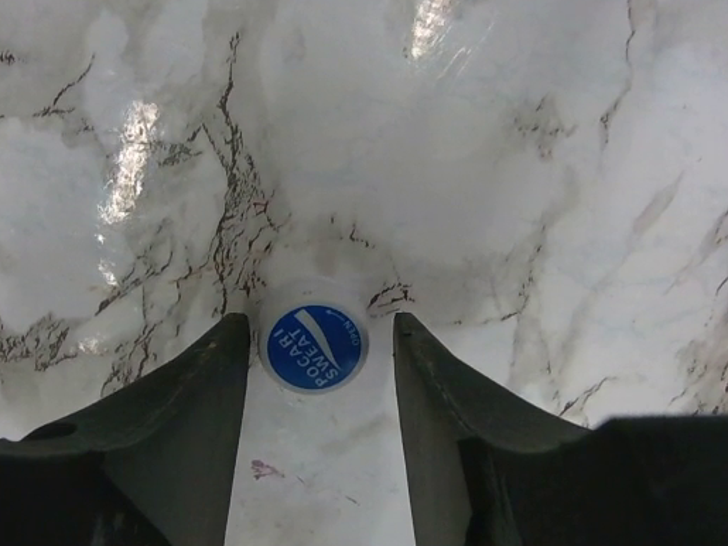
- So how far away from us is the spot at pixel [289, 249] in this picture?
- 15.1 centimeters
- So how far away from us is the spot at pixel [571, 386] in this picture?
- 17.5 centimeters
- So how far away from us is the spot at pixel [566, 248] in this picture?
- 15.8 centimeters
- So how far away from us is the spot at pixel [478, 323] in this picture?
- 16.4 centimeters
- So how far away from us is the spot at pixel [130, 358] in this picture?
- 15.7 centimeters
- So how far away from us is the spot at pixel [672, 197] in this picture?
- 15.6 centimeters
